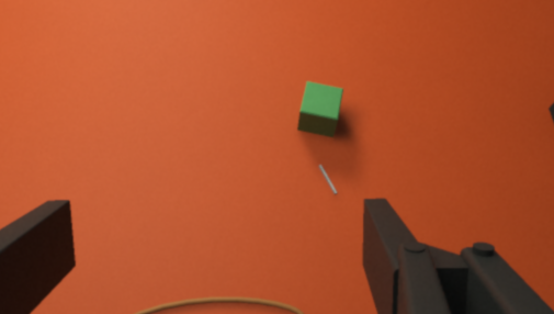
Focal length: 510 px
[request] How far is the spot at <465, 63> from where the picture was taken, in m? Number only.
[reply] 0.544
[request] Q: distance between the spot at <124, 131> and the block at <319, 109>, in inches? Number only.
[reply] 7.4
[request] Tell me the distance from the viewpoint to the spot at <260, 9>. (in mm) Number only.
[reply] 568
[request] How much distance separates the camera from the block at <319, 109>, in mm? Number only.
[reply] 468
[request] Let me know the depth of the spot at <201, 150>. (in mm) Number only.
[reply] 485
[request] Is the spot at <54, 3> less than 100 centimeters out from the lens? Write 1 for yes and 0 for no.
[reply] 1
